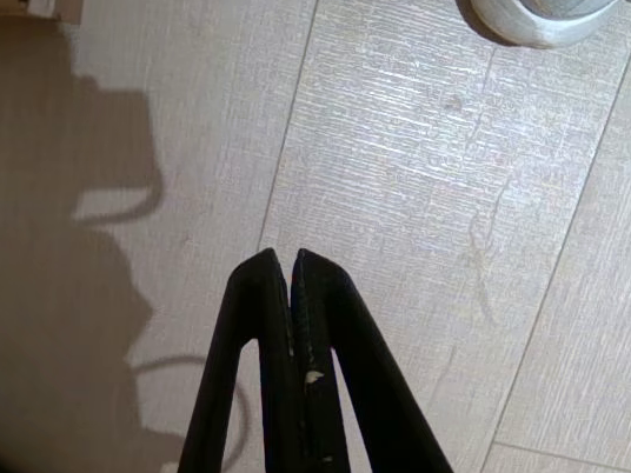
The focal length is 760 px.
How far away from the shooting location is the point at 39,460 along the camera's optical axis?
1.806ft

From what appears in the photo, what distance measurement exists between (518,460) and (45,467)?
1.184 ft

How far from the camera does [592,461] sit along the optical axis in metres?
0.584

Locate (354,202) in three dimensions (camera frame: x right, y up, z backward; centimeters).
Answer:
(2.5, 2.2, -52.2)

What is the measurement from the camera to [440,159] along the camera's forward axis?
518 millimetres

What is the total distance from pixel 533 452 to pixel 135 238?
0.336 metres

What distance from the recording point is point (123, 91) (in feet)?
1.616

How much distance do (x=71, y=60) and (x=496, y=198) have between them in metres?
0.294

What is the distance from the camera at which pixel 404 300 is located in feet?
1.780

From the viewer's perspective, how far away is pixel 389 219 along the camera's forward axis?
0.527 m

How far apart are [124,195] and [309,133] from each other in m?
0.131

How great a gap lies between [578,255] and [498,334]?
0.076 metres

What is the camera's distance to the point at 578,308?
0.552 meters

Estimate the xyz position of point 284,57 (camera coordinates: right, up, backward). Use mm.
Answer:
(-22, 113, -494)

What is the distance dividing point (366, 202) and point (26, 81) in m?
0.238

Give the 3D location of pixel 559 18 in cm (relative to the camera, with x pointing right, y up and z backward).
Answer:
(12.9, 11.6, -43.5)

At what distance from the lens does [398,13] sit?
49.3cm

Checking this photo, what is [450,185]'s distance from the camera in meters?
0.523
